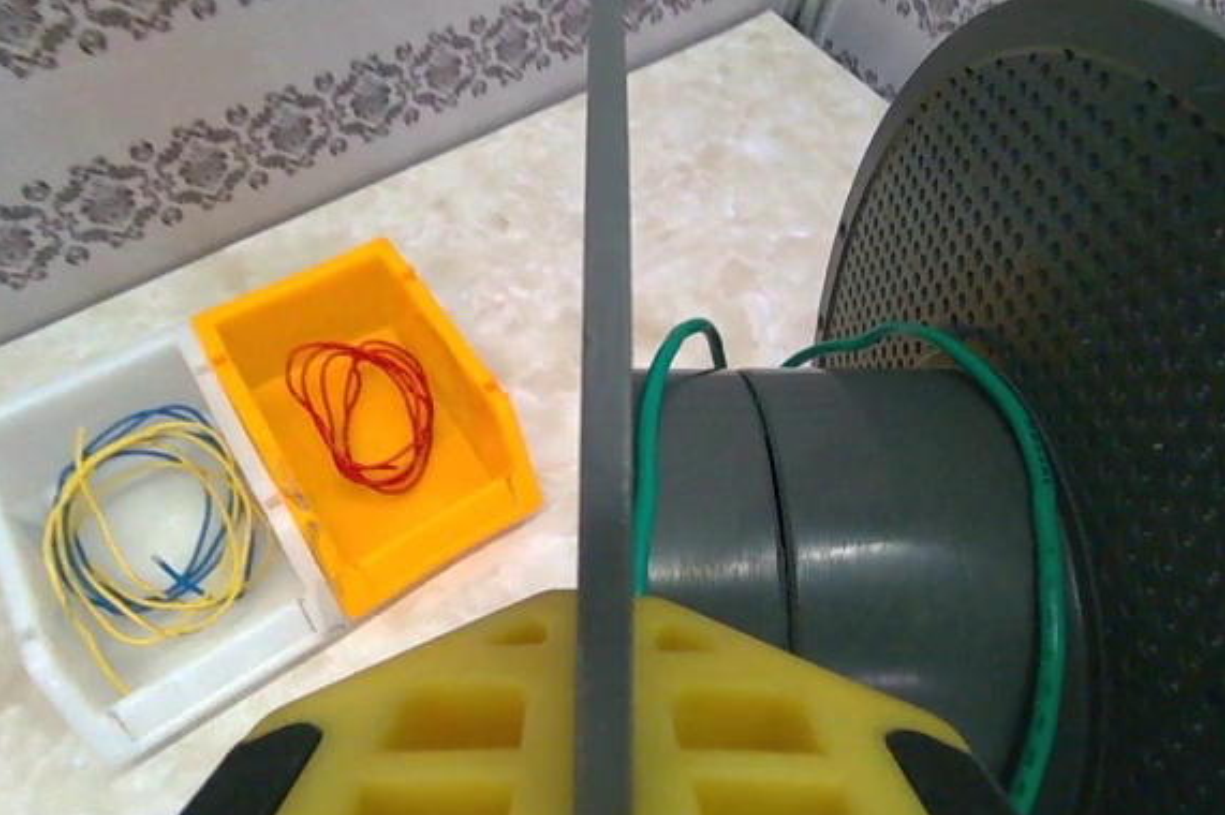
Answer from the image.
If the gripper is at the image centre, which way, right or left, must it move in the image to get away from the orange bin at (376, 543)? Answer: right
Is the left half of the image free of the orange bin at (376, 543)? Answer: no
